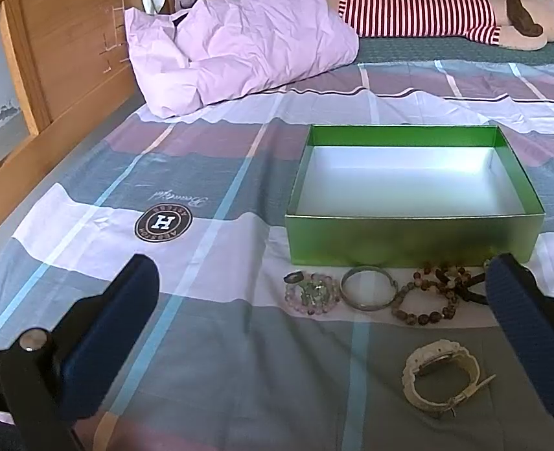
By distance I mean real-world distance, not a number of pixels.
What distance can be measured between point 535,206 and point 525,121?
0.37 m

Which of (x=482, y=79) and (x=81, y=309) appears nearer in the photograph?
(x=81, y=309)

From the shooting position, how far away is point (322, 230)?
0.41m

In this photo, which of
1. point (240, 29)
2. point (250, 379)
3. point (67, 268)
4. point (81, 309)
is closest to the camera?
point (81, 309)

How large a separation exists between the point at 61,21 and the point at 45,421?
733 mm

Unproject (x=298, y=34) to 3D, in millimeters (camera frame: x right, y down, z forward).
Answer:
(44, -432, 834)

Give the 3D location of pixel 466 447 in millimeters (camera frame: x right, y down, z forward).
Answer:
(141, 187, 259)

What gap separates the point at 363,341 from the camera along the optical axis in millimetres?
360

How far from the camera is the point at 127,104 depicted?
82.6cm

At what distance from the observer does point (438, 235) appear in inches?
15.09

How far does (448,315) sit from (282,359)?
6.43 inches

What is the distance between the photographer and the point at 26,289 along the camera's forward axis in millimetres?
438

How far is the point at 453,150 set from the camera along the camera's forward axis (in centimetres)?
52.5

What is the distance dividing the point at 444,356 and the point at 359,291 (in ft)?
0.40

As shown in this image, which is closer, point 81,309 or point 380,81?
point 81,309

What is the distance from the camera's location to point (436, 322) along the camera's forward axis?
0.36 metres

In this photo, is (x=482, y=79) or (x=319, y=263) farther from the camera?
(x=482, y=79)

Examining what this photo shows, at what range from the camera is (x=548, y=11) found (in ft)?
3.03

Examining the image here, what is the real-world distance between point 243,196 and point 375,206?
7.08 inches

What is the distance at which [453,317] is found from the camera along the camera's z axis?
0.36 meters

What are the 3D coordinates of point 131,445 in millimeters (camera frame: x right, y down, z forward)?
(-128, 197, 294)

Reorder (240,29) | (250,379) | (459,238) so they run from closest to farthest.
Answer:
(250,379) < (459,238) < (240,29)

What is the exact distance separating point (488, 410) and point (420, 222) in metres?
0.20
